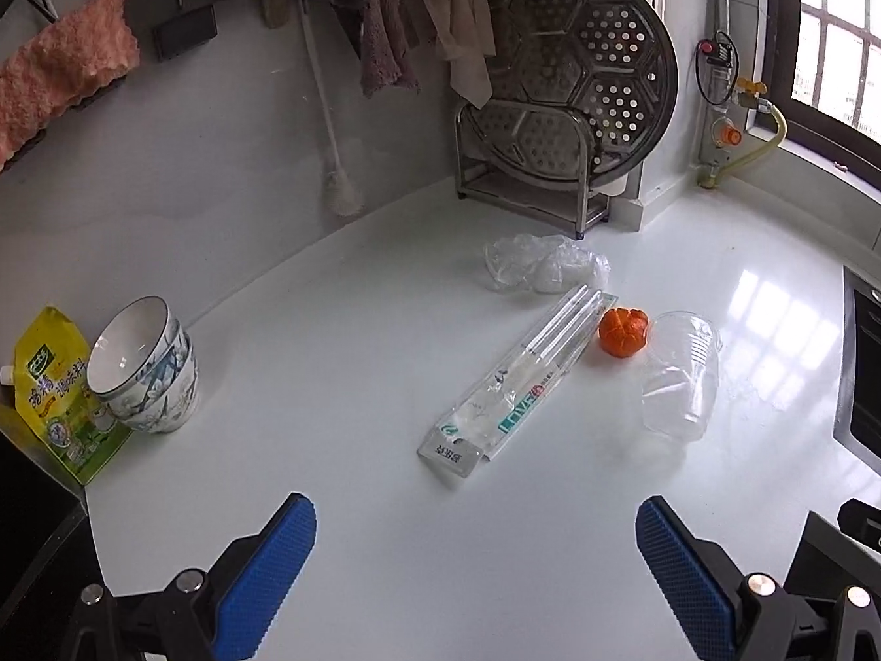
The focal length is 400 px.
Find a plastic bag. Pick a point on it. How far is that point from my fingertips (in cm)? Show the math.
Where the fingertips would meet: pixel (475, 490), depth ≈ 13.1 cm
Plastic bag: pixel (543, 264), depth ≈ 38.1 cm
Forward = object depth - fingertip depth = 38.1 - 13.1 = 25.0 cm
Right of the fingertips ≈ 6.7 cm
Down from the fingertips ≈ -15.5 cm
Total distance = sqrt(forward^2 + right^2 + down^2) = sqrt(25.0^2 + 6.7^2 + (-15.5)^2) = 30.2 cm
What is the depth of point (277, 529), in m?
0.087
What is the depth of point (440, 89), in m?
0.446
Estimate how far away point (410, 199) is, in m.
0.521
